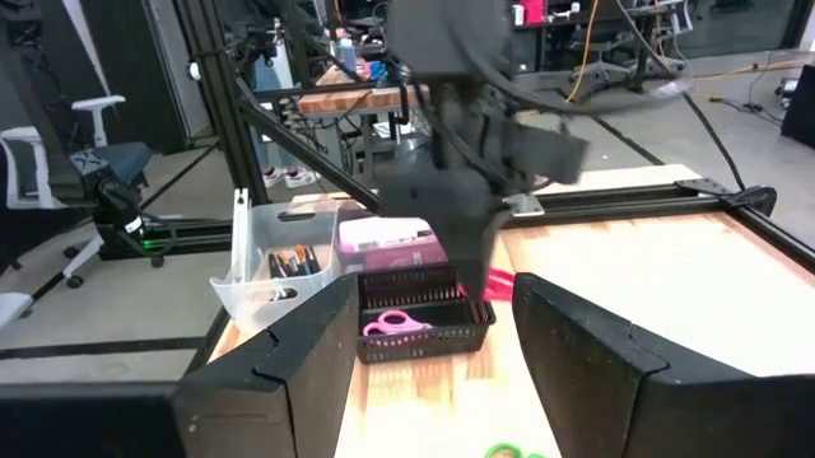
What's the forward offset of the black slatted basket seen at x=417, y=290 from the fingertips along the tool axis?
(A) 8 in (B) 14 in
(B)
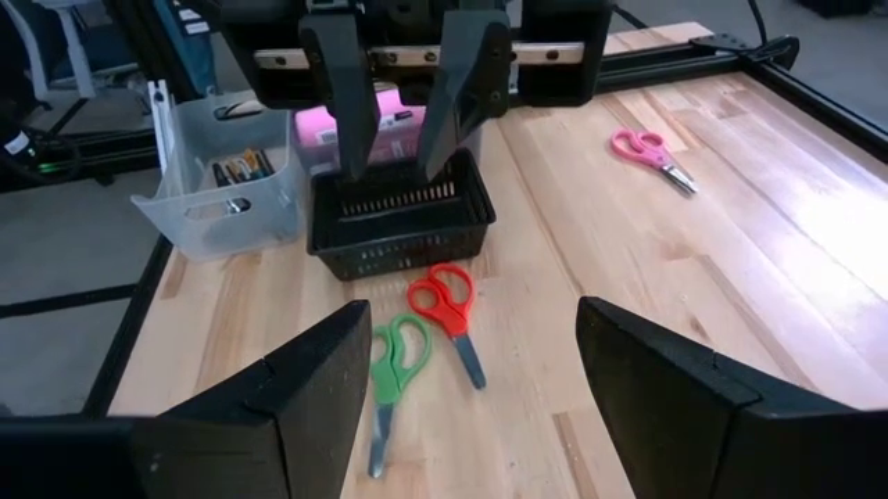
What's the forward offset of the red scissors seen at x=448, y=312 from the fingertips along the tool axis?
(A) 5 in (B) 3 in (C) 9 in
(C)
